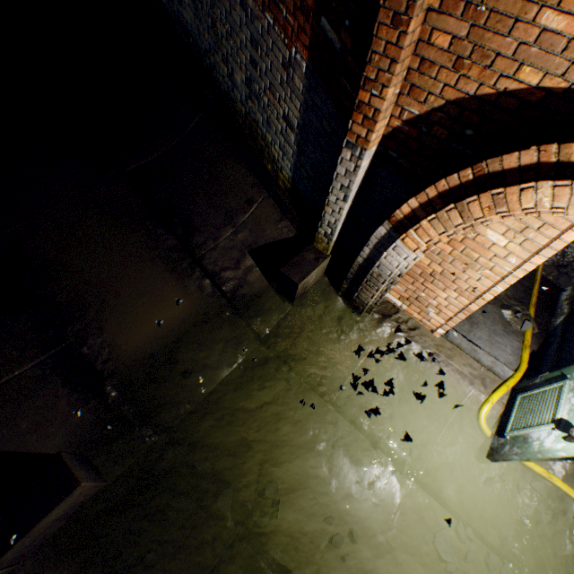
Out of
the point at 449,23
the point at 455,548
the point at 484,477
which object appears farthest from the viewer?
the point at 484,477

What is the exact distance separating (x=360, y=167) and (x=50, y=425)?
3933mm

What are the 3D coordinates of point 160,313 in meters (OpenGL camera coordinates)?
(-1.59, -0.33, -3.59)

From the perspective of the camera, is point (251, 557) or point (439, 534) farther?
point (439, 534)

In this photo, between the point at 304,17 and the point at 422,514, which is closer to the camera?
the point at 304,17

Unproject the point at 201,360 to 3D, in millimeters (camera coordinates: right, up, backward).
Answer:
(-1099, -950, -3684)

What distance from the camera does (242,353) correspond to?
396 centimetres

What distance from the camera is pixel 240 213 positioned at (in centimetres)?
416

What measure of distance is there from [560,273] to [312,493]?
5440 mm

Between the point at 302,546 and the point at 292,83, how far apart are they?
4.83 m

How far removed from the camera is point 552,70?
173cm

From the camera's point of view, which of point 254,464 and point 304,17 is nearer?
point 304,17

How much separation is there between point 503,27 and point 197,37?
3359 millimetres

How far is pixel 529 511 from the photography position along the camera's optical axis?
3250 millimetres

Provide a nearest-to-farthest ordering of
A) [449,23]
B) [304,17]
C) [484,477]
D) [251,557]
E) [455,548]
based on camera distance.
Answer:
[449,23], [304,17], [251,557], [455,548], [484,477]

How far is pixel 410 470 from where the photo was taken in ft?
11.0

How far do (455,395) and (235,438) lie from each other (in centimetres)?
282

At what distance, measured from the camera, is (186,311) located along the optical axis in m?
3.73

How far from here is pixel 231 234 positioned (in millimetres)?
4105

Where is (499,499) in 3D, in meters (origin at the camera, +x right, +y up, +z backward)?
(2.44, -2.44, -3.29)

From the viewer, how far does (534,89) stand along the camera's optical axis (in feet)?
6.08

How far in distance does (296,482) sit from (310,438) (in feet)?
1.61

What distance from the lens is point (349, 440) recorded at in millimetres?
3559
